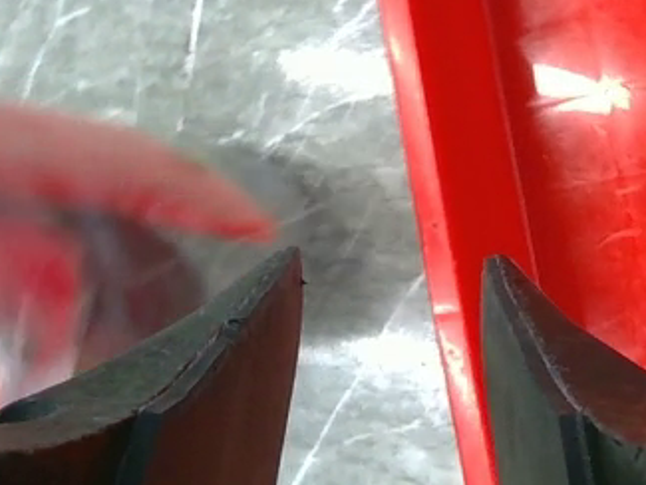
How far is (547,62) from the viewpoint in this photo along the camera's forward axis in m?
0.338

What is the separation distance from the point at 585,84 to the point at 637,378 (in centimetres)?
27.0

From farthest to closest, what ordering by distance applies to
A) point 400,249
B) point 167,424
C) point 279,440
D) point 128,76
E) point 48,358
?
point 128,76 → point 400,249 → point 48,358 → point 279,440 → point 167,424

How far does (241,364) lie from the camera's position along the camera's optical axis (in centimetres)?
10.6

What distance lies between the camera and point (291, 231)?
0.419 m

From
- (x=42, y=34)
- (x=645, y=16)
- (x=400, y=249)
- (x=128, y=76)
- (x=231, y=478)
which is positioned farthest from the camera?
(x=42, y=34)

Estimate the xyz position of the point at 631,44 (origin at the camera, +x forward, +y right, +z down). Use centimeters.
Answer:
(31.9, 13.3, -8.5)

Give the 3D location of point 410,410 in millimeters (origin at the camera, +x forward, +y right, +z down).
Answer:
(390, 44, 82)

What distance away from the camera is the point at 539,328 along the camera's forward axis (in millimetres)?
102

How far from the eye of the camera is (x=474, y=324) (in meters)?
0.295

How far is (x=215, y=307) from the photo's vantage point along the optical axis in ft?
0.378

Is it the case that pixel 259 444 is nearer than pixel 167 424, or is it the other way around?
pixel 167 424

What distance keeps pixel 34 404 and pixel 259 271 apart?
58 millimetres

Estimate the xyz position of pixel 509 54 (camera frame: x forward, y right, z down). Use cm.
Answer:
(34.7, 8.6, -8.6)

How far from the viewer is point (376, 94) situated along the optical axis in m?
0.388

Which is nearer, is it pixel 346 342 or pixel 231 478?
pixel 231 478

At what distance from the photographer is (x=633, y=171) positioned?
32.3 centimetres

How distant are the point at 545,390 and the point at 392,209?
307mm

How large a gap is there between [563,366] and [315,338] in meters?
0.330

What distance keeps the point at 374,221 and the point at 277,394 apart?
266mm

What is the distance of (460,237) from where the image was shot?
0.977 feet

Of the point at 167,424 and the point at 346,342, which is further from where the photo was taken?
the point at 346,342

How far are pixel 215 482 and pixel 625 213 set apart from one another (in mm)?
274
